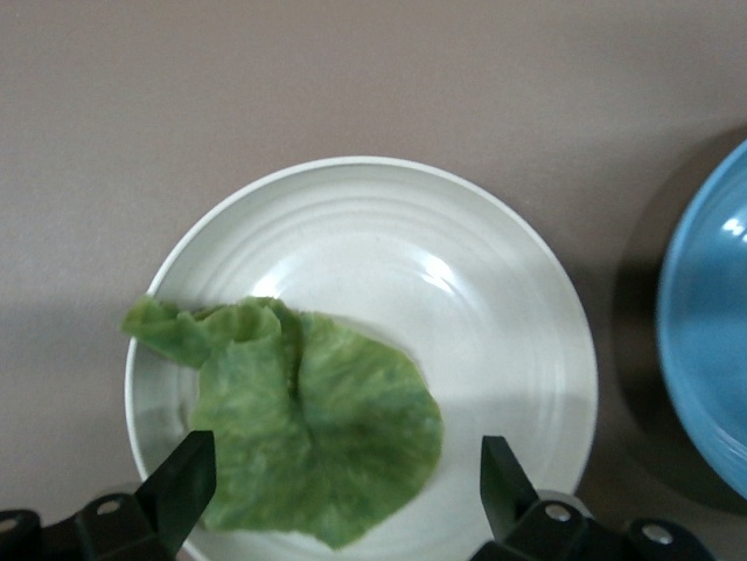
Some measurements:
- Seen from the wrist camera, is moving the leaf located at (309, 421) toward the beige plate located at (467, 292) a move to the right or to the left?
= right
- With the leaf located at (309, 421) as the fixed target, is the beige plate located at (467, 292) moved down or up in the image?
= down
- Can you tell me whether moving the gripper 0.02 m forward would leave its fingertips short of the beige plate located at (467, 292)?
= yes
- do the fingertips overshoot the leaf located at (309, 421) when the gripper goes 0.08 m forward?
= yes
